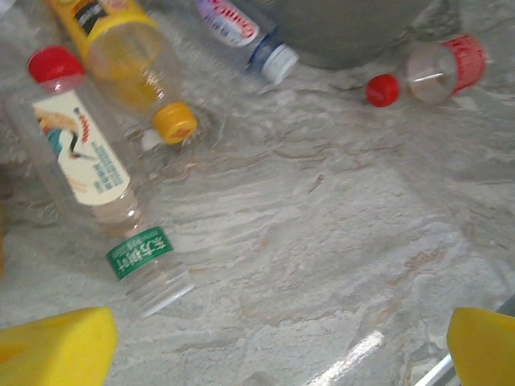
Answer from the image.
Taking rightward in the camera view as positive, is the sideways position of the small red-labelled bottle @ <438, 68> minus that of the gripper positive or negative?
Answer: positive
If a divider were set up midway between the orange bottle @ <120, 48> and the small red-labelled bottle @ <438, 68>, which compartment would the small red-labelled bottle @ <438, 68> end up in, from the camera's view: left or right?
Answer: right
If a person described the orange bottle @ <120, 48> as being to the left of the purple-labelled bottle @ <234, 17> here, did they make an error?
Answer: no
